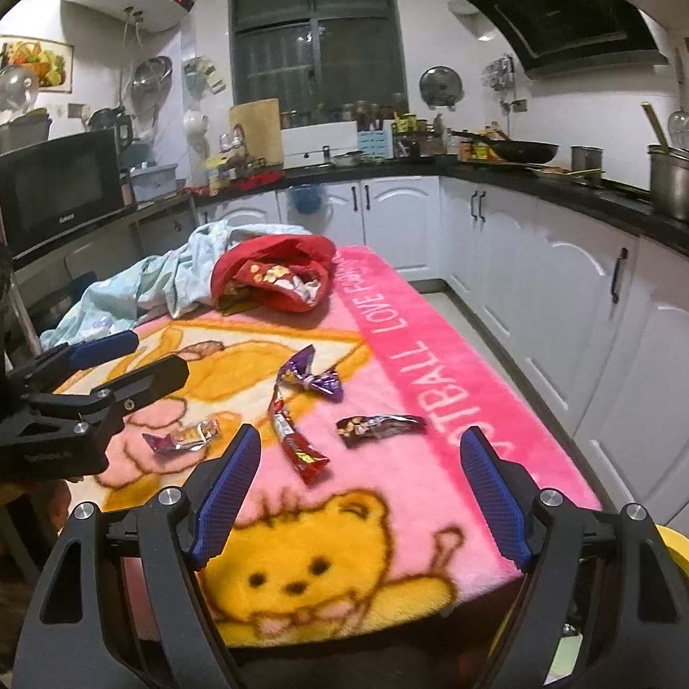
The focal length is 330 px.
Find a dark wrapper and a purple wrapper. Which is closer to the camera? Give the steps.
Dark wrapper: at (382, 427), depth ≈ 28.8 cm
Purple wrapper: at (310, 377), depth ≈ 34.1 cm
Compare the depths: 28.8 < 34.1
Answer: dark wrapper
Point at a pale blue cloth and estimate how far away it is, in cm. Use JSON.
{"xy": [151, 289], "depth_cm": 54.0}
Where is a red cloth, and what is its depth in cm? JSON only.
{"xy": [279, 276], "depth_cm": 46.2}
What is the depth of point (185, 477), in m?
0.256
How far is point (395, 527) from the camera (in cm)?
21.3
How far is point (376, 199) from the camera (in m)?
1.497
